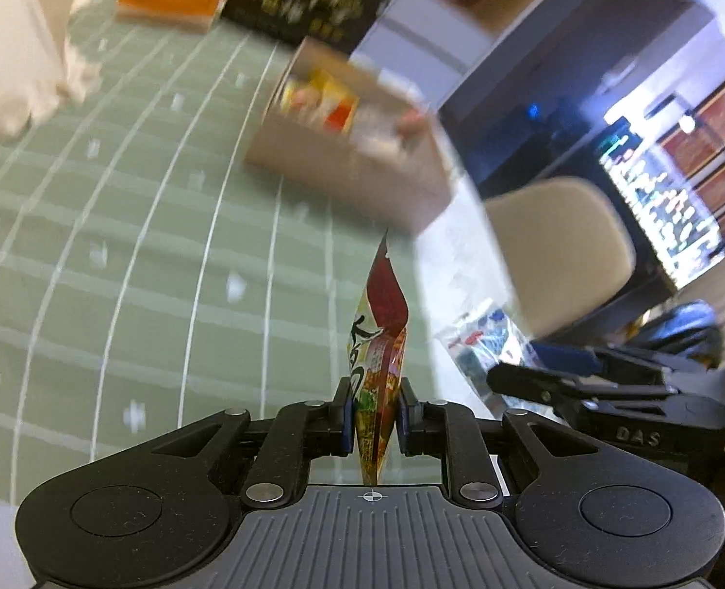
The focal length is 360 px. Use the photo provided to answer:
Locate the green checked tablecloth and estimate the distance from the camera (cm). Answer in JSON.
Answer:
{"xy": [127, 251], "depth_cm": 20.4}

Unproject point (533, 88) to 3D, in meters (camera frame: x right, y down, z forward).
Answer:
(1.267, -1.553, 2.177)

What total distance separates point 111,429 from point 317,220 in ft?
0.76

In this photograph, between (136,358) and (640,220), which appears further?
(640,220)

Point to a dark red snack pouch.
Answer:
(382, 348)

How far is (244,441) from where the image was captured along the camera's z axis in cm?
8.5

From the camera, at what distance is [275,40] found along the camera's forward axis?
46.2 centimetres

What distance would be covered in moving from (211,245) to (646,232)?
203.5cm

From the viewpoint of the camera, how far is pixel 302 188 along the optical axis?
32.2cm

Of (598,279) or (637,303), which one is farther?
(637,303)

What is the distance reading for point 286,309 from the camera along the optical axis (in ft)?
0.82

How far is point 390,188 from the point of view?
324 mm

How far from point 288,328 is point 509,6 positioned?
5.150 ft

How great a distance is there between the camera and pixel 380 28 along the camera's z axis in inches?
42.01

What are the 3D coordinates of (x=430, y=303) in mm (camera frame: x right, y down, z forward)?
(64, 9, 339)

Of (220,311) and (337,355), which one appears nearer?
(220,311)

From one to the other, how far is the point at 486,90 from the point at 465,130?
0.43 m

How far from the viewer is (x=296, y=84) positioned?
0.36 meters

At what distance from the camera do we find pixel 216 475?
0.220ft
